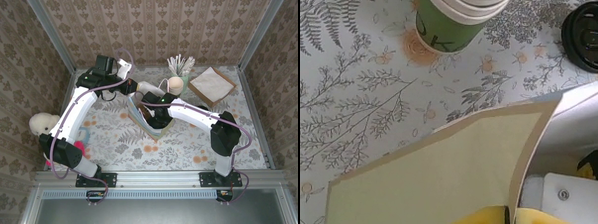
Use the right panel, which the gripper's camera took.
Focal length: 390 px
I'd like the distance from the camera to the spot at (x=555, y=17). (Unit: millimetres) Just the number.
494
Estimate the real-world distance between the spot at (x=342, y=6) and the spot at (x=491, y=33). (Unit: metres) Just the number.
0.170
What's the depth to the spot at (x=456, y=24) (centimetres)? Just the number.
34.9
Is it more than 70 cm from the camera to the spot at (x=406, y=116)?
No
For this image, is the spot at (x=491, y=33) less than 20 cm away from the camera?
No
